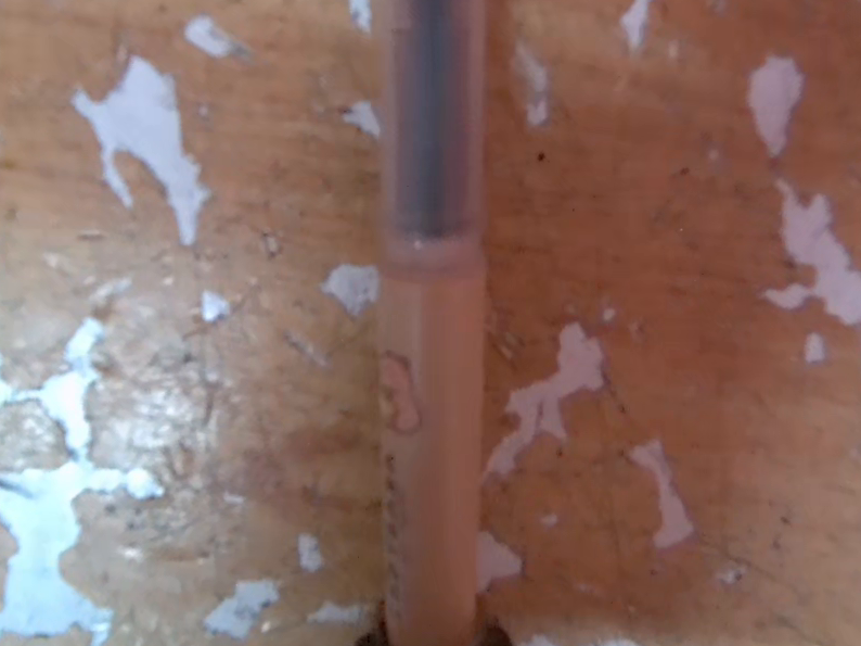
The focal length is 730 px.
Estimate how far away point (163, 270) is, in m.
0.085
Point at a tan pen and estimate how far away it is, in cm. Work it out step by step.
Position in the image: (438, 635)
Edge pixels: (380, 324), (483, 324)
Apparent span = 483 - 380 = 103 px
Real span: about 1.2 cm
Depth = focal length * real span / apparent span = 730 * 1.2 / 103 = 8.5 cm
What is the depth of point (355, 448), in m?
0.091
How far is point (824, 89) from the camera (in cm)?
8.2
